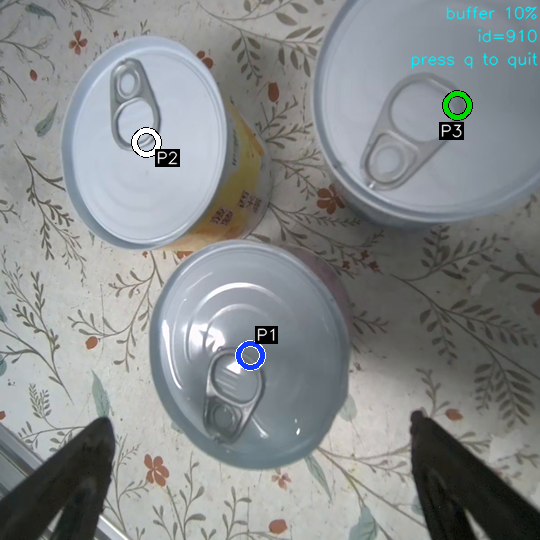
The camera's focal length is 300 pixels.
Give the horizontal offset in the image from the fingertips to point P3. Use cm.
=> Something like 5.6 cm to the right.
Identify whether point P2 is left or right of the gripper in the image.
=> That's left.
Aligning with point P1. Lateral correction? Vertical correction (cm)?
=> The move is 0.4 cm to the left and 1.2 cm up.
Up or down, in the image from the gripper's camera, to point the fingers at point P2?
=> It's up.
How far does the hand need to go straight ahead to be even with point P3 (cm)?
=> 3.4 cm in the pointing direction.
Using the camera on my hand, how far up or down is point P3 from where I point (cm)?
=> That's 8.6 cm up, gripper frame.
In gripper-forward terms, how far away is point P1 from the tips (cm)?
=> Point P1: 2.0 cm.
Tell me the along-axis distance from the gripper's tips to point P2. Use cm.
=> Point P2: 6.2 cm.
